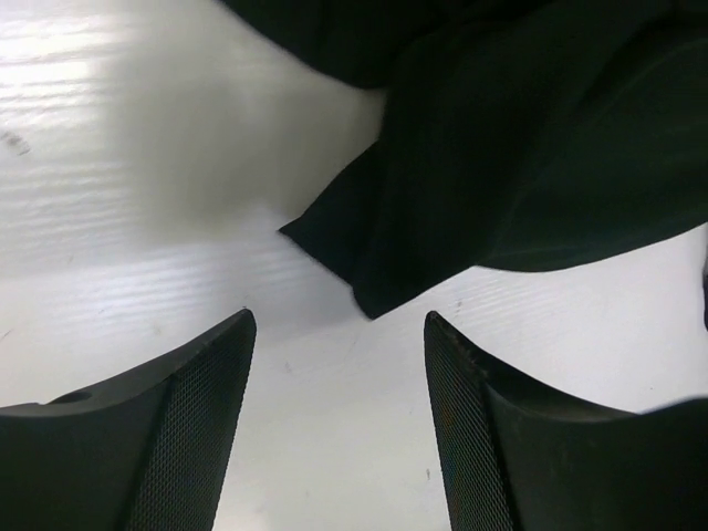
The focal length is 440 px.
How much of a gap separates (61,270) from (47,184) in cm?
3.2

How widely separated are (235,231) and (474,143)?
97 millimetres

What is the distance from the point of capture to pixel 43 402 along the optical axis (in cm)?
17.6

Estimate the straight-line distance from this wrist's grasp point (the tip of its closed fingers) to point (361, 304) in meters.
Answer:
0.051

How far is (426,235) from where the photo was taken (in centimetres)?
17.3

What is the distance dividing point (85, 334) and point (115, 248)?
39 mm

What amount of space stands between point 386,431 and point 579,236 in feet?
0.499

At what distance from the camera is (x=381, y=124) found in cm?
17.2

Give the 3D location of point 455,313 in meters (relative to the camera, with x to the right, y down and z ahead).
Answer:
(0.054, 0.023, 0.232)

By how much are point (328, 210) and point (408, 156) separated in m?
0.039

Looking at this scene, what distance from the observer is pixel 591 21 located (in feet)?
0.475

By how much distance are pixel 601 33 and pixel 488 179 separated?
60 millimetres

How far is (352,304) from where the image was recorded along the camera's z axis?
20.7 centimetres

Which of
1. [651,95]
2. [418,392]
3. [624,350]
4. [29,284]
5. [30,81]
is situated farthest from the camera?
[624,350]

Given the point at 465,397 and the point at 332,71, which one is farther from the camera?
the point at 332,71

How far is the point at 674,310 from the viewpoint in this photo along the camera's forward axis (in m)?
0.302

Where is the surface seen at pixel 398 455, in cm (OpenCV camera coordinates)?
(2.8, 11.6, 27.2)

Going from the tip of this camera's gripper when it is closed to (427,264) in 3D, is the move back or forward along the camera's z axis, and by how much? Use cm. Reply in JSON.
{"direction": "forward", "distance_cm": 2.7}

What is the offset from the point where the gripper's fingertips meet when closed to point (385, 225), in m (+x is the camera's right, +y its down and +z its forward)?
(0.019, -0.035, 0.028)

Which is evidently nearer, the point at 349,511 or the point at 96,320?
the point at 96,320

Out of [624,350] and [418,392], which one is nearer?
[418,392]

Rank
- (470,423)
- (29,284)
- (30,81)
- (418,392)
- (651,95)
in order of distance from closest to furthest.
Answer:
(470,423), (30,81), (29,284), (651,95), (418,392)

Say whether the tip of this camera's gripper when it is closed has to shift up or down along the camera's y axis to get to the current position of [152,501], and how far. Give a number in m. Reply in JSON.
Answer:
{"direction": "down", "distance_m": 0.024}

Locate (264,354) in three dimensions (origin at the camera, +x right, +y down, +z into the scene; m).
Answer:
(-0.042, 0.040, 0.203)

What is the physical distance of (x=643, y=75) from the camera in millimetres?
168

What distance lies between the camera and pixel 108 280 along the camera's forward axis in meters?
0.163

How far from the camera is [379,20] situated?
14.9cm
